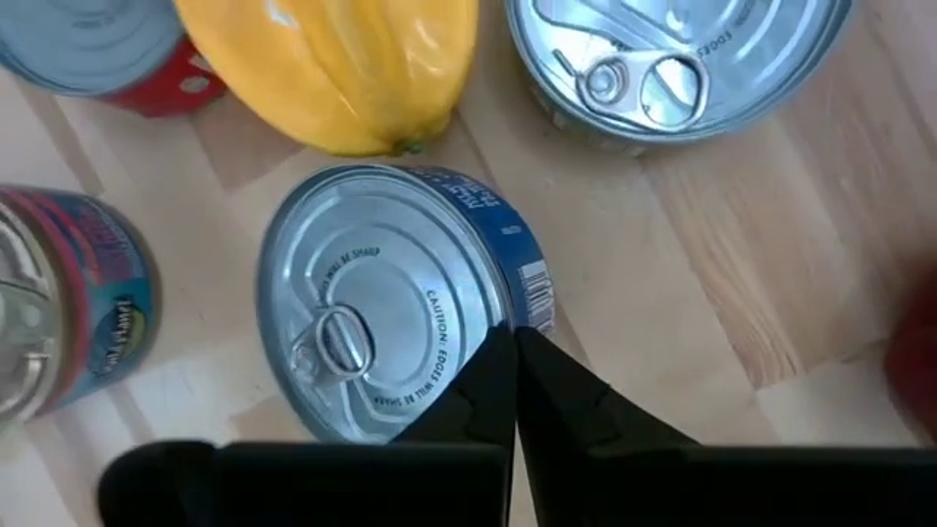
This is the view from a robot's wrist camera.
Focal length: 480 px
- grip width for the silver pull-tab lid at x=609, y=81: 1.9 cm
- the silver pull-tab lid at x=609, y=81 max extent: 3.4 cm
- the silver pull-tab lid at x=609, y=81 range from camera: 12.6 cm
